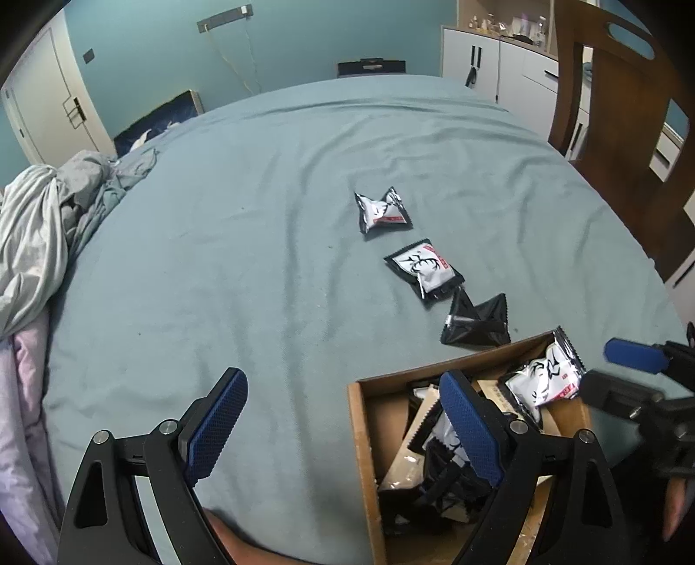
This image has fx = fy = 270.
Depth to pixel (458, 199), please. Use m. 0.332
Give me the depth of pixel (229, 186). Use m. 0.391
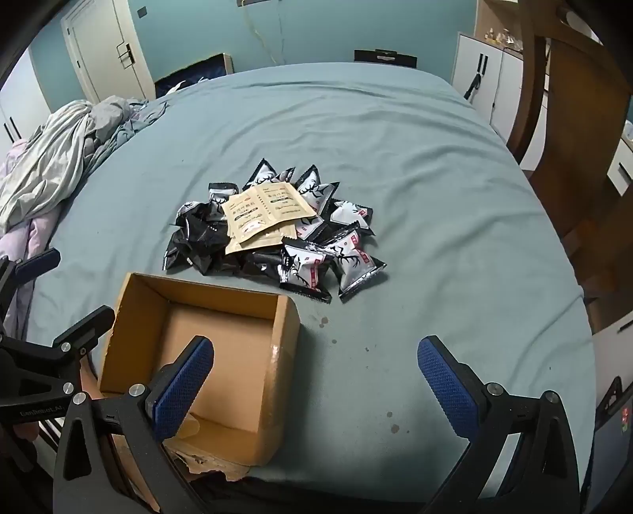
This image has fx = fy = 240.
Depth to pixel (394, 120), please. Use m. 0.411
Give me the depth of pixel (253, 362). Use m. 0.222
